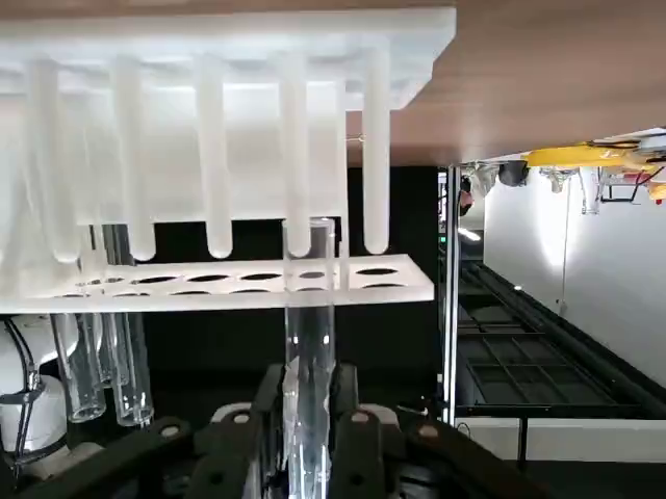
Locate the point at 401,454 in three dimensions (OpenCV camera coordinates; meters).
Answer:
(0.017, 0.050, 0.101)

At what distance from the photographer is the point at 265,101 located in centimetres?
17.5

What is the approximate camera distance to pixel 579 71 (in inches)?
7.52

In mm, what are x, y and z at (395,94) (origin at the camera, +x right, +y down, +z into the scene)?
(28, -73, 182)

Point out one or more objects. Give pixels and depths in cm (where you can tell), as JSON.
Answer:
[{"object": "clear glass test tube", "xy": [310, 313]}, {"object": "rack", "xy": [219, 103], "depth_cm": 13.9}]

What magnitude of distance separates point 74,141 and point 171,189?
0.145 feet

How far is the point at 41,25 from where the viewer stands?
0.376ft

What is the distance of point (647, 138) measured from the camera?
580 millimetres

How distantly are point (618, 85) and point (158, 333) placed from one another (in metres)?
1.55

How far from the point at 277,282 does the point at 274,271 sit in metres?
0.02

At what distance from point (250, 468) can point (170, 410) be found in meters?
1.65

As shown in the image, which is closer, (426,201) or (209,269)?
(209,269)

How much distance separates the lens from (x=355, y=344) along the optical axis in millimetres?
1468

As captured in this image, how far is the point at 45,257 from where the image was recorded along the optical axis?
17.8 cm

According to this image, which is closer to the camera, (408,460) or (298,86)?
(408,460)

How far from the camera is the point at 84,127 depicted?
0.17 meters

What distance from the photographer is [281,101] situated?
0.13 metres

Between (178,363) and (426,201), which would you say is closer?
(426,201)
